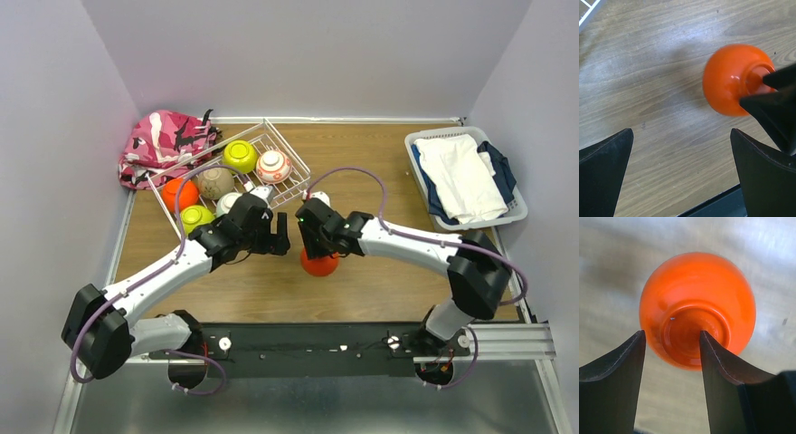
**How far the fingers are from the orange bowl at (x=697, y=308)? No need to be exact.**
3 centimeters.

